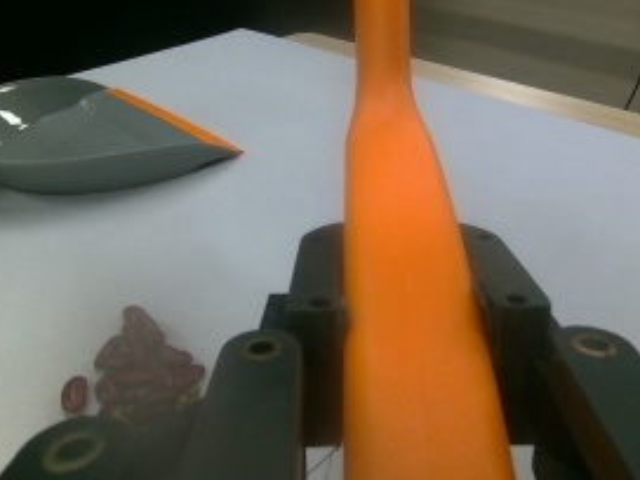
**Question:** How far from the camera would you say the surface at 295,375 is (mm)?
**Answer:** Roughly 66 millimeters.

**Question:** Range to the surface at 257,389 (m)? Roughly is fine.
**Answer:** 0.06 meters or so.

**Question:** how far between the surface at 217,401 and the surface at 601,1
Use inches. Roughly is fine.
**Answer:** approx 58 inches

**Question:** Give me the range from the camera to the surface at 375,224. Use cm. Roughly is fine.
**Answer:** It's 9 centimeters away.

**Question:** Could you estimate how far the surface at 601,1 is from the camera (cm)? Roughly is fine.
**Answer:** 121 centimeters.

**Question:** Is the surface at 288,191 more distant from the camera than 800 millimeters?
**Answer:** No

